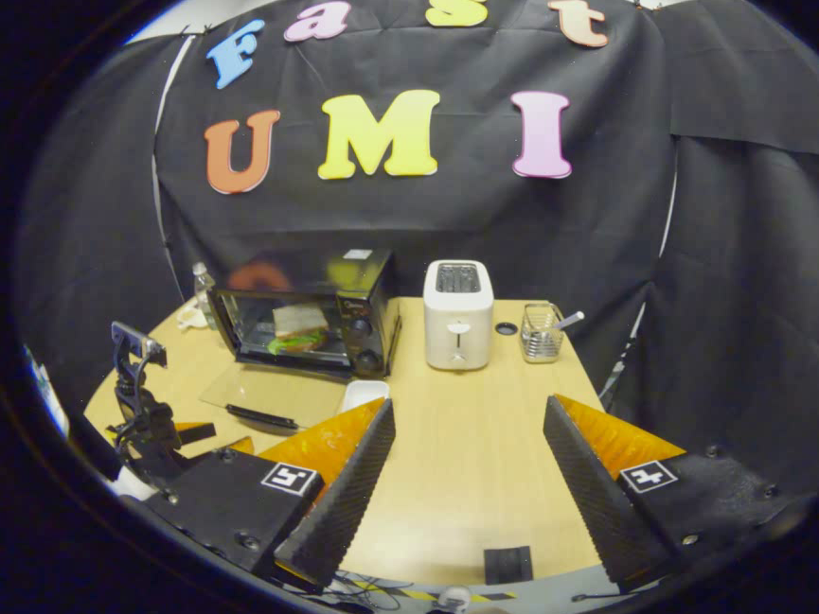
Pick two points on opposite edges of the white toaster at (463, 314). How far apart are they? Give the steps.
Physical size ≈ 10.8 cm
Edges: (424, 314), (492, 314)
Size in pixels = 492 - 424 = 68 px
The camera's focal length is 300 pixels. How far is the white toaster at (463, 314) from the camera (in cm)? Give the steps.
Distance = focal length × physical size / size in pixels = 300 × 10.8 / 68 = 47.6 cm
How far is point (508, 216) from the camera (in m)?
0.793
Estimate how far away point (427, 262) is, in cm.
85.1
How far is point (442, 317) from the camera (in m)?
0.474
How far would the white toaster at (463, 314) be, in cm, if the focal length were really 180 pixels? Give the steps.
Distance = focal length × physical size / size in pixels = 180 × 10.8 / 68 = 28.6 cm
